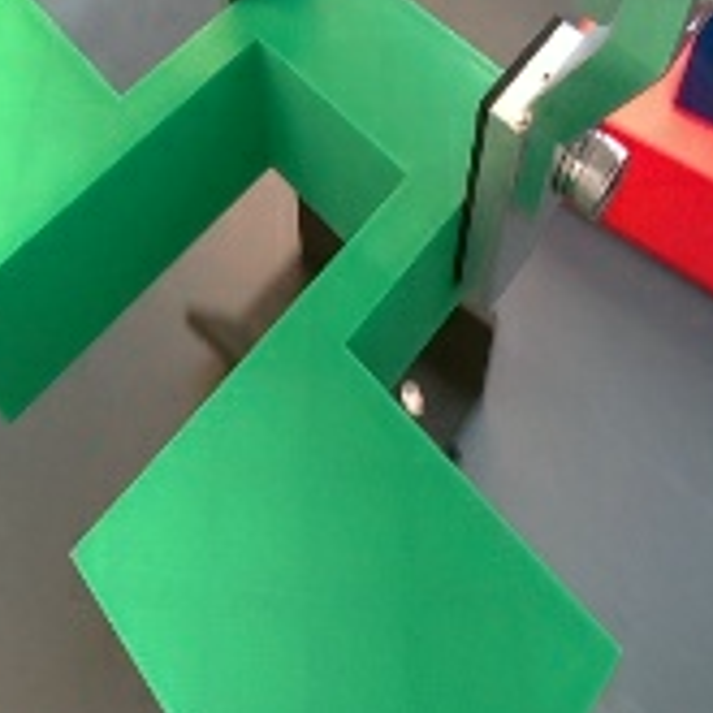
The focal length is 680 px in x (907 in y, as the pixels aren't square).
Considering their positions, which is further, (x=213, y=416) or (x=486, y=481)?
(x=486, y=481)

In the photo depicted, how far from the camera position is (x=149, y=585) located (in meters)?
0.104

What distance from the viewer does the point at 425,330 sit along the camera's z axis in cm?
14.7

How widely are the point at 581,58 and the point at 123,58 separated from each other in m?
0.395

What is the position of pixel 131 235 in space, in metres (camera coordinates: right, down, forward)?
(-0.051, -0.021, 0.149)

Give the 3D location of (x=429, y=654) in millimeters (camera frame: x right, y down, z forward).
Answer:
(11, 32, 101)

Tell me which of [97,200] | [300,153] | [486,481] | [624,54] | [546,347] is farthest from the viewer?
[546,347]

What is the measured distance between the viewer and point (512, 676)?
0.330ft

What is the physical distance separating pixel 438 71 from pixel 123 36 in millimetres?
353

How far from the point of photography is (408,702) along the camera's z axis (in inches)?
3.87

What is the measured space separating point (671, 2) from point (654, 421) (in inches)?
10.92

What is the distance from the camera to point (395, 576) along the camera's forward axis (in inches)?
4.15

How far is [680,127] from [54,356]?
0.328m

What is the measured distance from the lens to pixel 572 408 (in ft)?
1.115

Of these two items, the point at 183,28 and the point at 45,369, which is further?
the point at 183,28

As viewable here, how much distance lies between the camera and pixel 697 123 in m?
0.356

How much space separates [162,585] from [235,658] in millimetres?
14

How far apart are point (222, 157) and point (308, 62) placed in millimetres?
28

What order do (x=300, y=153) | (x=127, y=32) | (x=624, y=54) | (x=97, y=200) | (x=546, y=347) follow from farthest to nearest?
1. (x=127, y=32)
2. (x=546, y=347)
3. (x=300, y=153)
4. (x=97, y=200)
5. (x=624, y=54)

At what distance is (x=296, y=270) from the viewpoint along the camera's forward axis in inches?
14.74

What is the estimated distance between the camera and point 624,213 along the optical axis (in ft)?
1.250

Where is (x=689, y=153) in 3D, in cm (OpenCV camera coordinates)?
(17.1, -7.8, 34.5)

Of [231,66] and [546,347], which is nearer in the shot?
[231,66]
